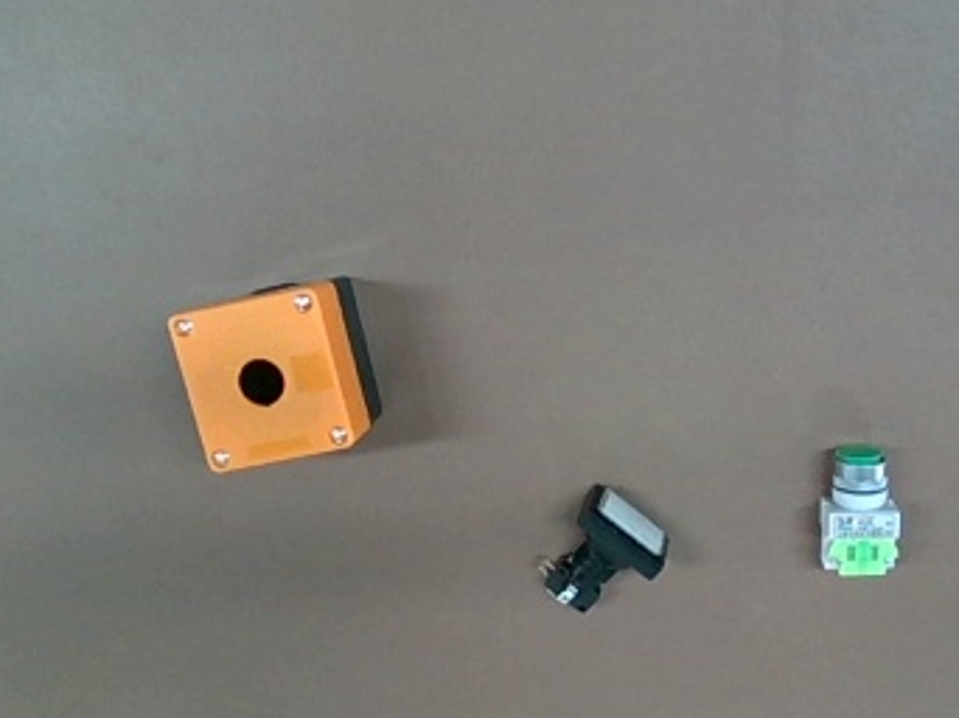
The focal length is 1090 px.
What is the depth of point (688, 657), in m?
0.603
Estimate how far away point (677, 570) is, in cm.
59.2
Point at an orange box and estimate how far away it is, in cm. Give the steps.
Location: (279, 380)
Edges: (257, 295), (296, 456)
Apparent size = sqrt((296 - 257)^2 + (456 - 295)^2) = 166 px
True size: about 7.7 cm
Distance from the camera = focal length * true size / apparent size = 1090 * 7.7 / 166 = 50.6 cm
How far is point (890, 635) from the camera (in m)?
0.600
